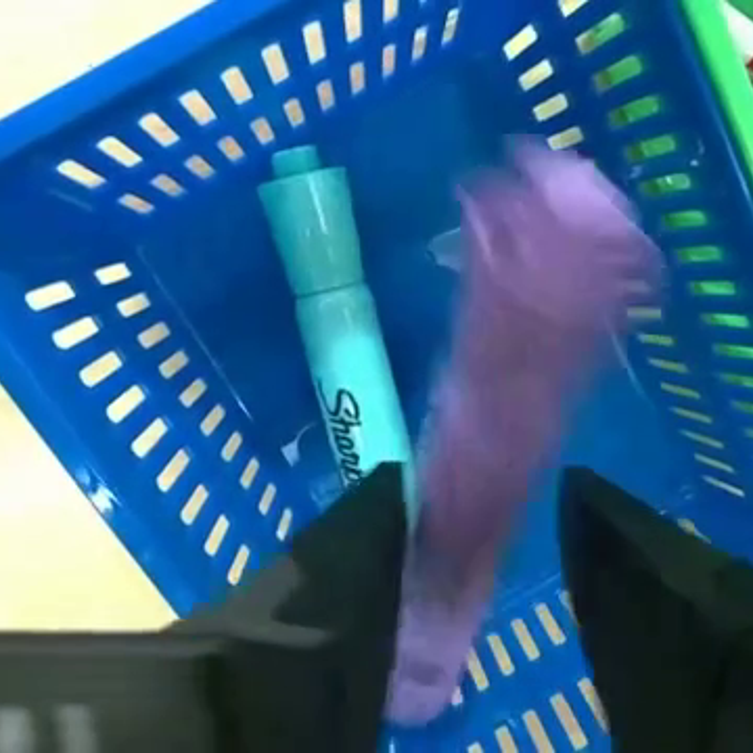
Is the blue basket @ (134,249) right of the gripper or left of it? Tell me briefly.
Left for the blue basket.

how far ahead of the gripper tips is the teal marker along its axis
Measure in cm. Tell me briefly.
Something like 3.6 cm.

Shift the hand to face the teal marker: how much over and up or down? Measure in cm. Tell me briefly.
About 3.0 cm left and 1.2 cm up.

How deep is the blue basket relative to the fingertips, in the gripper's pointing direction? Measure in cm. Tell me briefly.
Approx. 4.3 cm.

